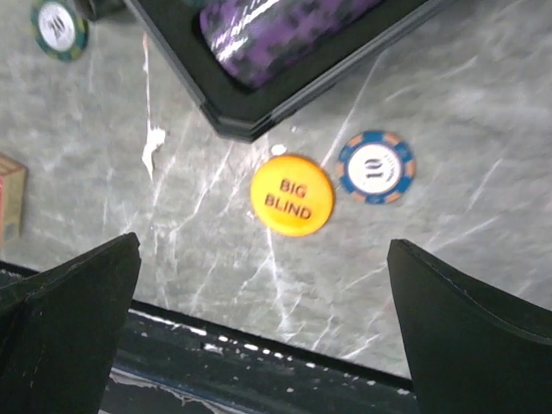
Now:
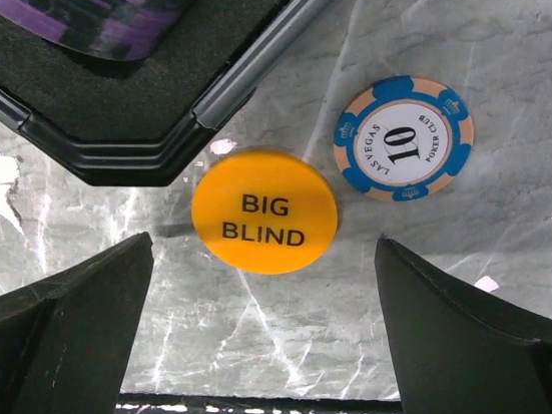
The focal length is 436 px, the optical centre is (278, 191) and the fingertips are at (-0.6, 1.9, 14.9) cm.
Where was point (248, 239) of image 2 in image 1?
[279, 208]
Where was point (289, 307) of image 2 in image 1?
[292, 264]
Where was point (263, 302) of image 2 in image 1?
[277, 257]
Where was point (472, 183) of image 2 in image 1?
[412, 202]
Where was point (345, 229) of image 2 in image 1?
[335, 215]
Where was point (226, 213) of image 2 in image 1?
[270, 188]
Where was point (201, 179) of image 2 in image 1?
[262, 166]
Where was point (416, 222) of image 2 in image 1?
[378, 220]
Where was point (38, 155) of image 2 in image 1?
[179, 133]
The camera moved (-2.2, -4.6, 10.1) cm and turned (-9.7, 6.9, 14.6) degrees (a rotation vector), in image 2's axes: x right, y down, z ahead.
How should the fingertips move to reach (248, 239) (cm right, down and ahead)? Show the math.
Same point in image 1: (279, 208)
Lens distortion: small
Corrected for the turn = (279, 208) rotated by (9.7, -6.9, -14.6) degrees = (221, 140)
Disparity in y = 140 - 239 = -99 px
Pixels from centre = 140 - 191 = -51 px
Depth = (focal length * move down - pixels from centre * move ahead) / disparity = (436 * (-4.6) - (-51) * 10.1) / (-99) = (-2005.6 - (-515.1)) / (-99) = -1490.5 / (-99) = 15.1 cm
Right of the camera = (x - centre x) * depth / focal length = (248 - 278) * 15.1 / 436 = -1.0 cm
Down from the camera = (y - centre y) * depth / focal length = (239 - 191) * 15.1 / 436 = 1.7 cm
Offset = (right, down, depth) - fingertips = (-1.0, 1.7, 15.1) - (-0.6, 1.9, 14.9) = (-0.4, -0.2, 0.2) cm
Between the fingers? yes
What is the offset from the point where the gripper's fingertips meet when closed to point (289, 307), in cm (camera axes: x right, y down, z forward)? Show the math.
Same point in image 1: (292, 264)
Lens distortion: small
Corrected for the turn = (292, 264) rotated by (9.7, -6.9, -14.6) degrees = (248, 191)
Disparity in y = 191 - 307 = -116 px
Pixels from centre = 191 - 191 = 0 px
Depth = (focal length * move down - pixels from centre * move ahead) / disparity = (436 * (-4.6) - 0 * 10.1) / (-116) = (-2005.6 - 0) / (-116) = -2005.6 / (-116) = 17.3 cm
Right of the camera = (x - centre x) * depth / focal length = (289 - 278) * 17.3 / 436 = 0.4 cm
Down from the camera = (y - centre y) * depth / focal length = (307 - 191) * 17.3 / 436 = 4.6 cm
Offset = (right, down, depth) - fingertips = (0.4, 4.6, 17.3) - (-0.6, 1.9, 14.9) = (1.0, 2.7, 2.4) cm
Between the fingers? no
